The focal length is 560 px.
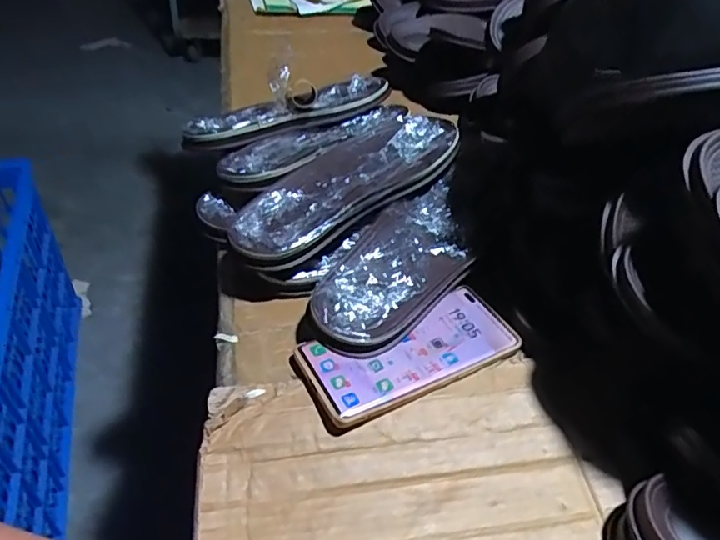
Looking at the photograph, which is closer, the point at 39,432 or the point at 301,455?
the point at 301,455

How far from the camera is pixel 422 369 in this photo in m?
0.414

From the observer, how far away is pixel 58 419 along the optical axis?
118.0 centimetres

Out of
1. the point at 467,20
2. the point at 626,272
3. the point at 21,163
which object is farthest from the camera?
the point at 21,163

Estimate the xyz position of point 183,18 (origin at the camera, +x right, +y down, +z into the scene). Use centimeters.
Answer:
(-78.8, -112.3, 249.3)

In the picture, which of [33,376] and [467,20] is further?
[33,376]

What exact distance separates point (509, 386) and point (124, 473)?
102.0cm

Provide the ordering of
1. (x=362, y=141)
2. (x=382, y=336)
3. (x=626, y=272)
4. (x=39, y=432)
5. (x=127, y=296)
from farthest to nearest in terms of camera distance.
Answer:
(x=127, y=296) → (x=39, y=432) → (x=362, y=141) → (x=382, y=336) → (x=626, y=272)

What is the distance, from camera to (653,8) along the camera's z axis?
351 mm

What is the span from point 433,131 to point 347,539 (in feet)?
1.264

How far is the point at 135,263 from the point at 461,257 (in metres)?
1.340

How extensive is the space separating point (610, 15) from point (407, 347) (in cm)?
26.3

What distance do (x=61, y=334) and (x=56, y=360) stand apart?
8.1 centimetres

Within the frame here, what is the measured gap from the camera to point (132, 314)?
146.8cm

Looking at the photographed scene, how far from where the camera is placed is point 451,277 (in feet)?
1.553

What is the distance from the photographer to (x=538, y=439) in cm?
39.6

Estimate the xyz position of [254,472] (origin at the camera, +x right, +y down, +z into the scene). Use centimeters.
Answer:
(-6.9, 13.2, 36.4)

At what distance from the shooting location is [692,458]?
0.331m

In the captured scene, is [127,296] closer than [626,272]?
No

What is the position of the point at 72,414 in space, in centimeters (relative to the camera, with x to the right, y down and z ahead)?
(-66.7, 33.6, 129.6)

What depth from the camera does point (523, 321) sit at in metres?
0.446

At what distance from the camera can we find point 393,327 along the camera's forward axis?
1.364ft

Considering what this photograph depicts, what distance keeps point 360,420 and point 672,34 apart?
0.327m
